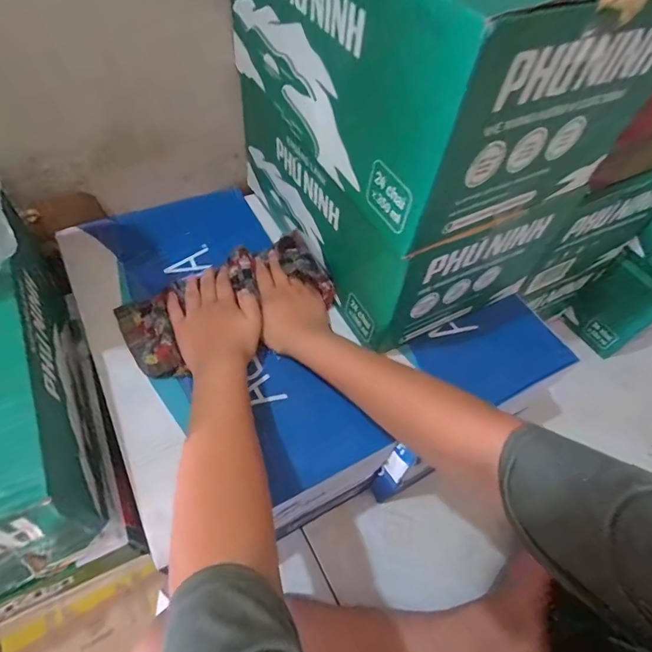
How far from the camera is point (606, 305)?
0.768 meters

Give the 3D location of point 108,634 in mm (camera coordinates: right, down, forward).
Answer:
(-261, 371, 505)

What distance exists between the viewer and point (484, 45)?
0.230 m

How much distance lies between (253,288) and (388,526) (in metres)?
0.394

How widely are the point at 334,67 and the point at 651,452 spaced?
78.7 centimetres

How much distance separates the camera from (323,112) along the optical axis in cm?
39.4

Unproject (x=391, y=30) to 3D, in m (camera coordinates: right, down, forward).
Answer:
(0.044, -0.198, 0.282)

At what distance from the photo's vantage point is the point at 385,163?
0.340 meters

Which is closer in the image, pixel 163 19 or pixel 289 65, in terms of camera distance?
pixel 289 65

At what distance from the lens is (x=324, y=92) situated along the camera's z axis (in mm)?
382

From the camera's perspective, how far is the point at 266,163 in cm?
58.1

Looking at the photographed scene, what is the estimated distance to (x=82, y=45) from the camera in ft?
1.589

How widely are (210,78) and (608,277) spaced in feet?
2.363

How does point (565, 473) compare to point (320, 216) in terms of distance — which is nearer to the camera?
point (565, 473)

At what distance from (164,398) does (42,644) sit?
1.088 feet

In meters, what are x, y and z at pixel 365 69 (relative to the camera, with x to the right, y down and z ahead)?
(0.030, -0.194, 0.318)

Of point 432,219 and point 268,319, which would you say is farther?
point 268,319

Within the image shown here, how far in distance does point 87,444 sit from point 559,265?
649mm

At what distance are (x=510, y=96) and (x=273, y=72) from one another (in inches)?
10.89

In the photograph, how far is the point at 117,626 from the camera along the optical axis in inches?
20.07

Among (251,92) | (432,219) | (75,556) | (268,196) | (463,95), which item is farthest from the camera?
(268,196)

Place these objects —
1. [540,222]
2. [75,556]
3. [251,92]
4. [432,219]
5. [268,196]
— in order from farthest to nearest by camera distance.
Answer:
[268,196], [251,92], [540,222], [75,556], [432,219]

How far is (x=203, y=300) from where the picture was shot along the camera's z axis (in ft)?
1.689
